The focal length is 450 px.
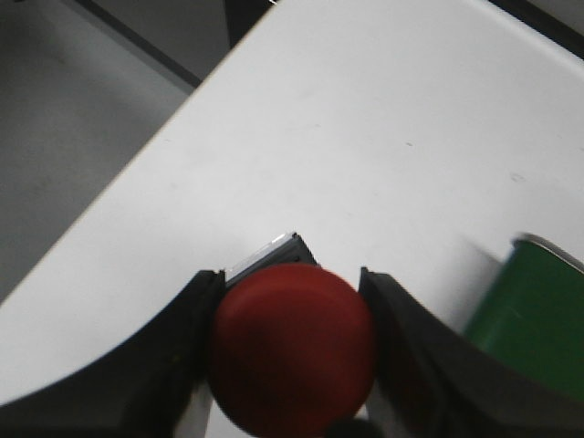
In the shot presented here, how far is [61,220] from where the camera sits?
1.04 meters

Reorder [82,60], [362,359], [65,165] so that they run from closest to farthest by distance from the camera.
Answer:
[362,359]
[65,165]
[82,60]

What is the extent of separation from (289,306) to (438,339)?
0.104 feet

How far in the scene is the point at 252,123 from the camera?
331mm

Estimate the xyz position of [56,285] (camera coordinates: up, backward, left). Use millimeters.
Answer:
(-57, -298, 156)

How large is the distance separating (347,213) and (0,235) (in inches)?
39.49

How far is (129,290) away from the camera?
299 mm

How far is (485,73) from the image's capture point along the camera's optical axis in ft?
1.14

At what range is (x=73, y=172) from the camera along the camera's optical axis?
1.07 metres

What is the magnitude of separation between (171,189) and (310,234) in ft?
0.34

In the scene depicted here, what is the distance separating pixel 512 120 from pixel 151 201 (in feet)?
0.89

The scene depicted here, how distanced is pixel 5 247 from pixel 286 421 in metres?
1.13

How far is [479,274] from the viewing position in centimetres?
31.1

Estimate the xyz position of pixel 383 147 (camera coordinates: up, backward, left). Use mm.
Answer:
(38, -330, -67)

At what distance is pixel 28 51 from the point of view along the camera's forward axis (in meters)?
1.14

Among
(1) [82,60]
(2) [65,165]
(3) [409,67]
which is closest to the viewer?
(3) [409,67]

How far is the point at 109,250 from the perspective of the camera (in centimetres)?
30.5

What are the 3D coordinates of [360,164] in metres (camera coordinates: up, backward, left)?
(0.025, -0.327, -0.050)

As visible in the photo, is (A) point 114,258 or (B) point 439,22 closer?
(A) point 114,258

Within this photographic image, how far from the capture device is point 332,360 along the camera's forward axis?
98 mm

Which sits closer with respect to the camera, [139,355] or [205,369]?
[139,355]

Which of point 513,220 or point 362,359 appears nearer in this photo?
point 362,359

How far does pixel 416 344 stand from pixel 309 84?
281 millimetres
